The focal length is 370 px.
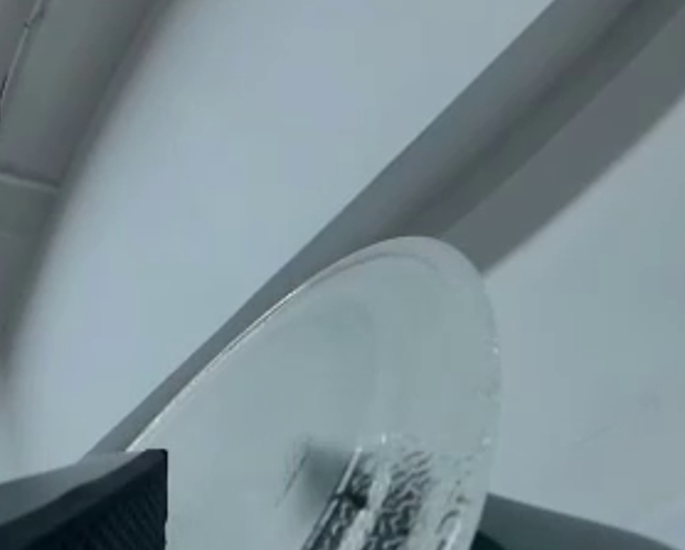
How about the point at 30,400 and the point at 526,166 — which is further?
the point at 30,400

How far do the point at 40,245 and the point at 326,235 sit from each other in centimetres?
228.8

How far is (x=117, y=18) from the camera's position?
1371 mm

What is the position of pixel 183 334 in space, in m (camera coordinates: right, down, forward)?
(-0.345, 0.132, 0.757)

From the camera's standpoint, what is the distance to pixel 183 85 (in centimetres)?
99.6

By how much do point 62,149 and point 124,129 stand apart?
0.86 m

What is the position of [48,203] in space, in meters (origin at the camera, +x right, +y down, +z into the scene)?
(-1.826, -0.476, 1.845)

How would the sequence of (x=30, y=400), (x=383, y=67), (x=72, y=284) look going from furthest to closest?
(x=30, y=400) → (x=72, y=284) → (x=383, y=67)

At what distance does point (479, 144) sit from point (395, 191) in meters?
0.17

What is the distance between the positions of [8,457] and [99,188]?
7.724ft

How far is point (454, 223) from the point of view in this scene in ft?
2.12

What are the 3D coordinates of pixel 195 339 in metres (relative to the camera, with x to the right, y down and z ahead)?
(-0.303, 0.136, 0.728)

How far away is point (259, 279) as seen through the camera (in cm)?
64.9

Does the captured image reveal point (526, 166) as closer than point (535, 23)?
No

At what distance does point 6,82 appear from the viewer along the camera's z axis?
4.031 ft

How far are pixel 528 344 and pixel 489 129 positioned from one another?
337 millimetres

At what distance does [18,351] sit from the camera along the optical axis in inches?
73.27

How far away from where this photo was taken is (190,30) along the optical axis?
1.06 meters

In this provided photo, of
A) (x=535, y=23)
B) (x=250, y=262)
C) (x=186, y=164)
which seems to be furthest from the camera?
(x=186, y=164)

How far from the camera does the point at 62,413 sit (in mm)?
1153

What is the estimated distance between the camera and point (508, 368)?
1.812ft

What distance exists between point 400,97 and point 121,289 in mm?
930

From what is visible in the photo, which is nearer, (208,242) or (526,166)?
(526,166)
